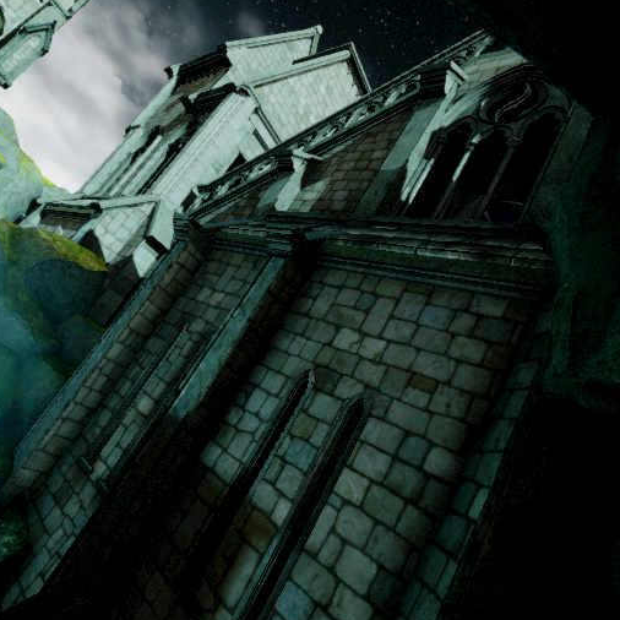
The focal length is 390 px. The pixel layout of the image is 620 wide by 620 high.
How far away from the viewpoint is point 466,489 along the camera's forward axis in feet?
12.1

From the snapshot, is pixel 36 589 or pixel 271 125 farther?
pixel 271 125

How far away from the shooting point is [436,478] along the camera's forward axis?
159 inches

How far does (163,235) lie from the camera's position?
12.1 meters

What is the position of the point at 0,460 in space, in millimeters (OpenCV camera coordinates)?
(-5511, 2669, 6873)

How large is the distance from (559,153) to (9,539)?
10.9 metres

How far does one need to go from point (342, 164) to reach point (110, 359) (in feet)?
23.2

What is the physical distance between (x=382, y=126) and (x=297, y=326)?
6.61 meters

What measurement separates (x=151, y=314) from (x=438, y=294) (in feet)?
18.7

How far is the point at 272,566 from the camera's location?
14.3 feet

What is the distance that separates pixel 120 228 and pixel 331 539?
36.8ft

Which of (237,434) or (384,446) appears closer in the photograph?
(384,446)

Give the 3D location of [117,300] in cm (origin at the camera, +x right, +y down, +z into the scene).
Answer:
(-572, -27, 1156)

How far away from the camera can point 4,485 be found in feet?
22.0

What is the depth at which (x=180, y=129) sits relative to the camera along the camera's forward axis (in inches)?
626

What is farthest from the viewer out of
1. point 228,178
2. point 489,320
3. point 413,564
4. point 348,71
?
point 348,71

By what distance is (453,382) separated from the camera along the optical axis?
451 centimetres

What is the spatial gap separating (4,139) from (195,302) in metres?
14.2

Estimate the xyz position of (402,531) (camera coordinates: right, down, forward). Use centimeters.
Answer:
(93, 223, 391)

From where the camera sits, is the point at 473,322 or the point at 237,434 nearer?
the point at 473,322

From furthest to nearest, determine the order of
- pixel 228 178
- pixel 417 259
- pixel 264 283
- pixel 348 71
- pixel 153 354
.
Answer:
1. pixel 348 71
2. pixel 228 178
3. pixel 153 354
4. pixel 264 283
5. pixel 417 259

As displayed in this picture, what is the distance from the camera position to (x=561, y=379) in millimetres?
3287

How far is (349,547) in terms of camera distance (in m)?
4.07
